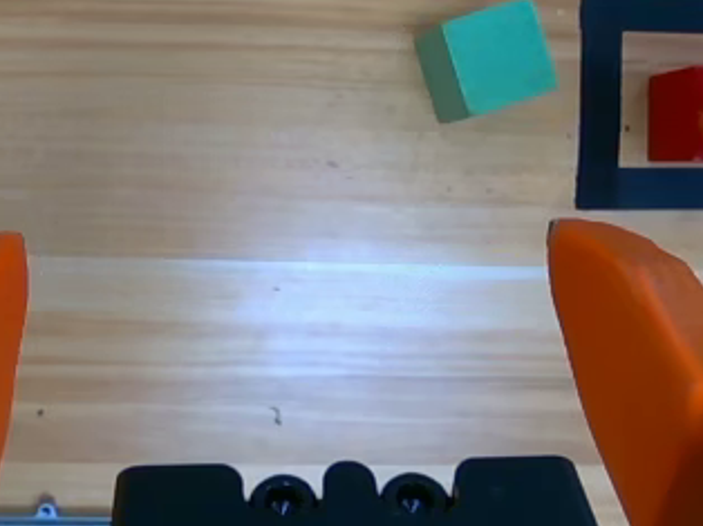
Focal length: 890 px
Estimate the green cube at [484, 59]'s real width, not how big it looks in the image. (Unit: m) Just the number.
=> 0.05
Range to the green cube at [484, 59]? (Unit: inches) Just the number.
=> 14
